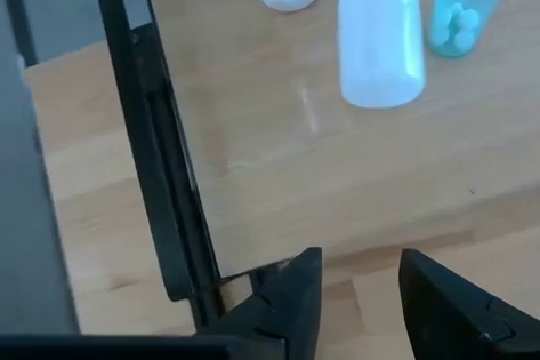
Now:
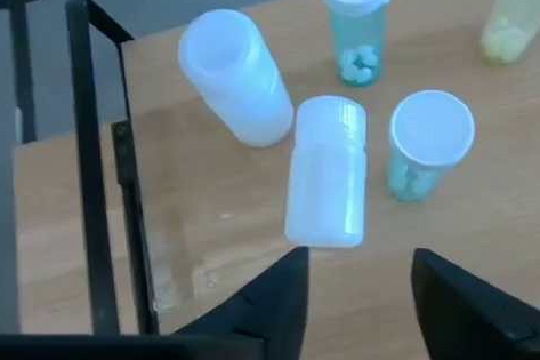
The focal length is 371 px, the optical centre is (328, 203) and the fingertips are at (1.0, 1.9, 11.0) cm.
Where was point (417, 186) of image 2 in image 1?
[460, 42]
